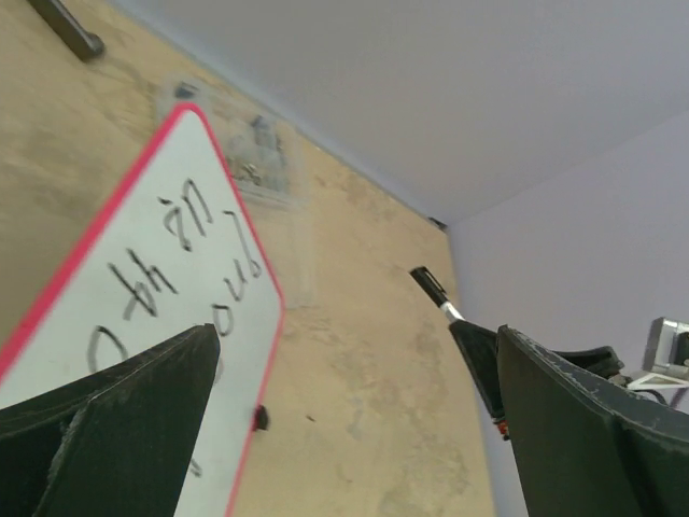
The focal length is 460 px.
Input: Looking at this photo, would you say the point at x=648, y=75 is nearer to the camera than the point at x=252, y=337? Return a boolean.
Output: False
Input: If I drew a straight line from the point at x=252, y=337 to the point at x=567, y=179, how long would it be?
Output: 74.3 cm.
Input: The point at x=257, y=389 is how far from the camera?
Output: 47.9 cm.
Input: what is distance of the point at x=567, y=179 to the camera
Output: 91.0 cm.
